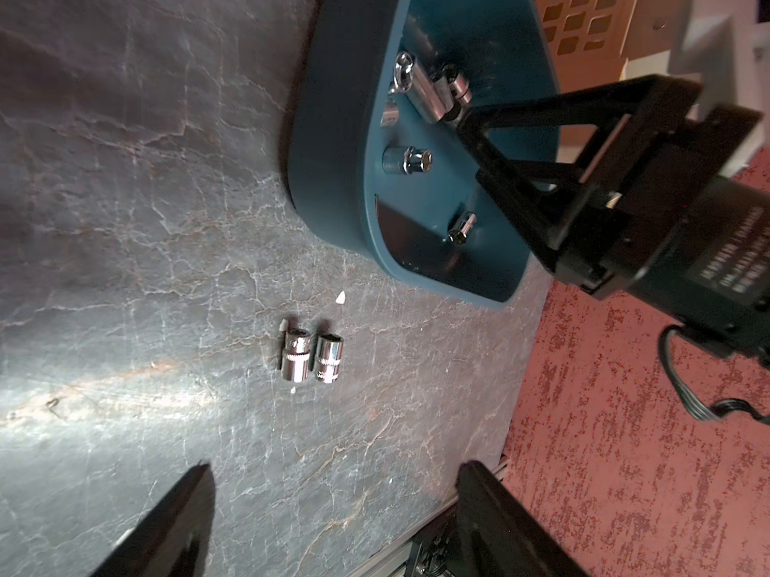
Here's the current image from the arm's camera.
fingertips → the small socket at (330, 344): 4.8 inches
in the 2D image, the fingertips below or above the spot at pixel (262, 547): above
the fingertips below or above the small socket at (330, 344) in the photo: below
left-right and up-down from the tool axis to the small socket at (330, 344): left by 0.1 inches, down by 1.6 inches
